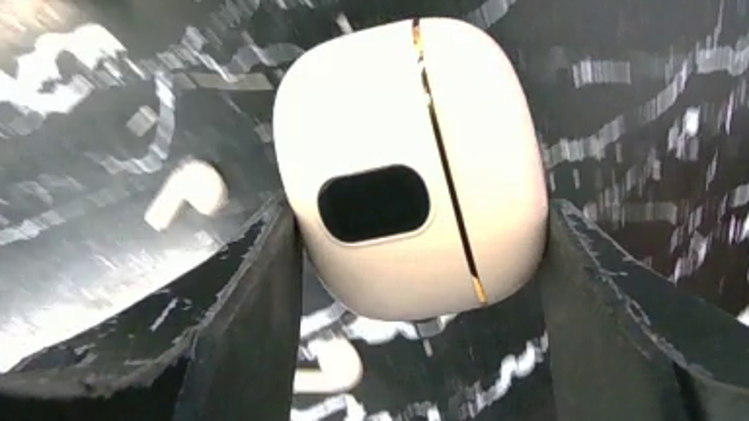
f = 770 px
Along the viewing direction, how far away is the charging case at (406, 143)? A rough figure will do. Approximately 0.12m.
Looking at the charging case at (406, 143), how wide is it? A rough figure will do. Approximately 0.04m.
